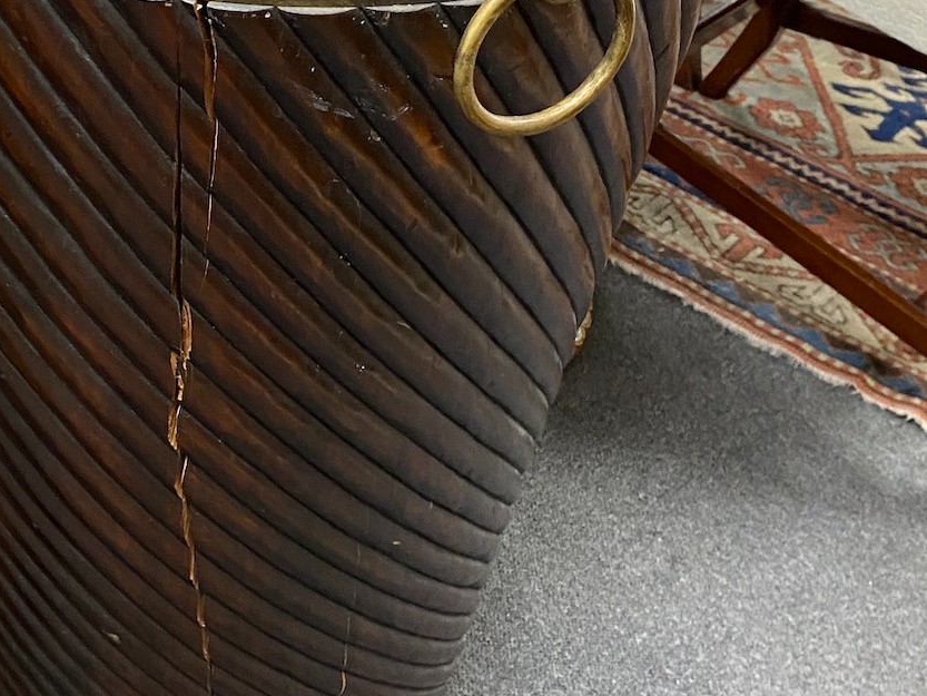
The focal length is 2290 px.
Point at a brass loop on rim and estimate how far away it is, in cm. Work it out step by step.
Position in the image: (578, 91)
Edges: (461, 105), (634, 0)
Size in pixels = sqrt((634 - 461)^2 + (105 - 0)^2) = 202 px
Physical size: about 7.3 cm
Distance = focal length * physical size / size in pixels = 2290 * 7.3 / 202 = 82.8 cm
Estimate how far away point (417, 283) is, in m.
0.956
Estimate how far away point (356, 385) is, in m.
0.995
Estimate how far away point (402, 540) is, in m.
1.112
